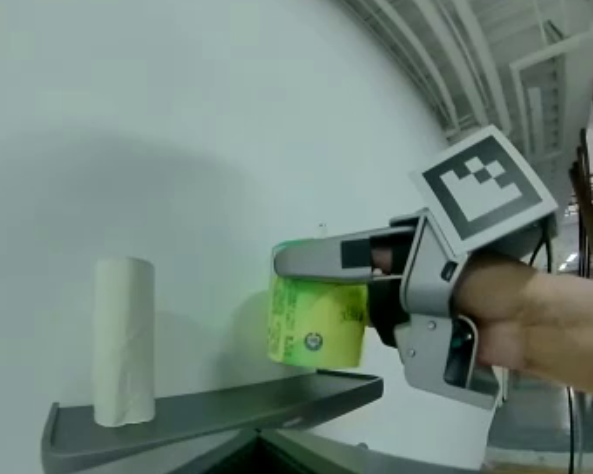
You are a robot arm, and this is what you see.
Q: Between point (337, 168) and point (138, 169), which is at greater depth?
A: Point (337, 168)
Q: How much further from the camera does point (84, 237) appear to be than point (306, 455)?
A: 10.3 centimeters
Q: Which is the far one, point (115, 370) or point (170, 340)?
A: Point (170, 340)
Q: Depth reading at point (175, 274)?
A: 21.4 centimeters
Q: How far apart are point (170, 340) and point (306, 455) in real space, point to point?
A: 16.9 centimeters
Q: How much distance lies between point (175, 274) and point (138, 169), point to point?
A: 10.4 centimeters
